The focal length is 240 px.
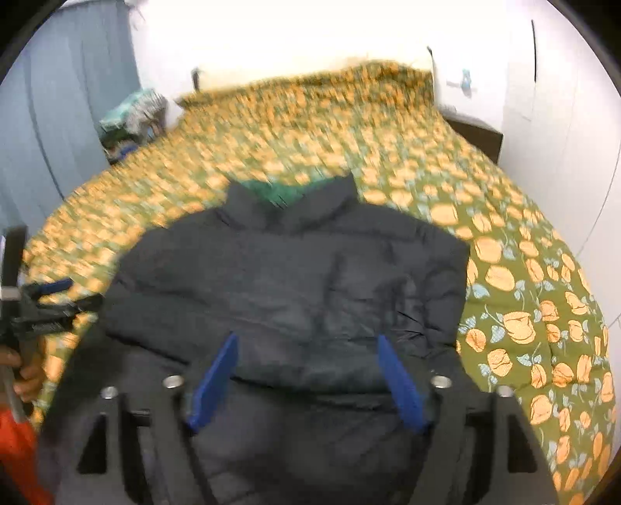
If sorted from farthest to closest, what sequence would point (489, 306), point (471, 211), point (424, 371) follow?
point (471, 211)
point (489, 306)
point (424, 371)

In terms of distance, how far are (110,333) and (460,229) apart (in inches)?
19.89

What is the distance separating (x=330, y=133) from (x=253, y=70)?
3.262 ft

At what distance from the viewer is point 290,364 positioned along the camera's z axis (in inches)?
6.48

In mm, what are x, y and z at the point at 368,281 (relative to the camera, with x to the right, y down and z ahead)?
(62, 13, 235)

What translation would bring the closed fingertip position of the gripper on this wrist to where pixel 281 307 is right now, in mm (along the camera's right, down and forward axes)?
(-25, 0, 92)

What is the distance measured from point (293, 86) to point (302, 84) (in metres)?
0.053

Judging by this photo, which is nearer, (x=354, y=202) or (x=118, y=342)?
(x=118, y=342)

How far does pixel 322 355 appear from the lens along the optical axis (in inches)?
6.69

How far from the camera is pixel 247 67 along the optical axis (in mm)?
1094

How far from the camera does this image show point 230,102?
3.713ft

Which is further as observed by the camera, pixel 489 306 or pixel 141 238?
pixel 141 238

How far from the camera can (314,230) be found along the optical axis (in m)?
0.299

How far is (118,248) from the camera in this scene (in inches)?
14.70

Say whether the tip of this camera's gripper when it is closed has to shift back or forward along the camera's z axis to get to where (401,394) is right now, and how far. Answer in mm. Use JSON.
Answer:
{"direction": "back", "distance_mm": 55}

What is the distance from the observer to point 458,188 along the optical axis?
37.3cm

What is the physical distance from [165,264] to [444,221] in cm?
41.2

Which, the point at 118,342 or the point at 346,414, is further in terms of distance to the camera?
the point at 118,342

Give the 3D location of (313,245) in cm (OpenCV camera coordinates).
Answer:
(0.8, -2.7, 28.0)

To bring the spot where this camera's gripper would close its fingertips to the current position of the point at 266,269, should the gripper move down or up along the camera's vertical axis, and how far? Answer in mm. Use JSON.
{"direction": "up", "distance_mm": 35}

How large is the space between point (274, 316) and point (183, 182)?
0.524 metres

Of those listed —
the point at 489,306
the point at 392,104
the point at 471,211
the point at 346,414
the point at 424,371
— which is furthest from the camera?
the point at 392,104

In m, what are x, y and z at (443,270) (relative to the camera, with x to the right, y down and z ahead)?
(0.148, 0.002, 0.228)

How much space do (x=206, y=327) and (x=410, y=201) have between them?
0.353 m

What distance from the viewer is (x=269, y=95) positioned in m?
1.064

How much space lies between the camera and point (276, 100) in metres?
1.038

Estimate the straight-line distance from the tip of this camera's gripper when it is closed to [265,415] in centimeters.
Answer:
8.3
